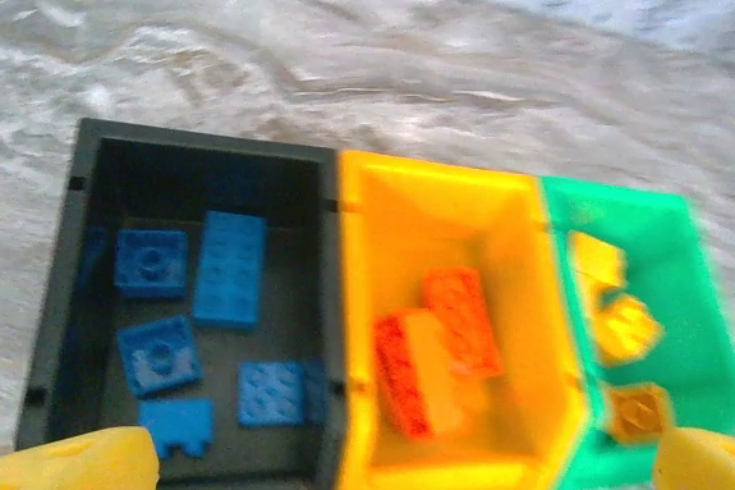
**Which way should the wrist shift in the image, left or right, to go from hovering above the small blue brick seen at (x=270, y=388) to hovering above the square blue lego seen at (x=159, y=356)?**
left

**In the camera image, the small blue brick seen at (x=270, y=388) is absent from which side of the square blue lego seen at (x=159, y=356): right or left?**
left

